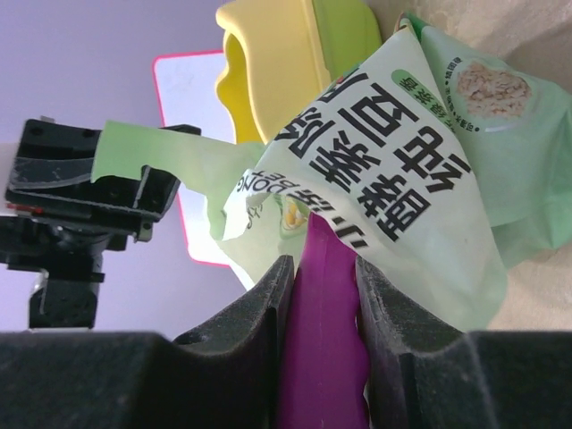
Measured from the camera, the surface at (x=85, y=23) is 826 millimeters away.
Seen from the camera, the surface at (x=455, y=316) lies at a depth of 124 millimeters.
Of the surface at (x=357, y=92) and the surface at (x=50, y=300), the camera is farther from the surface at (x=50, y=300).
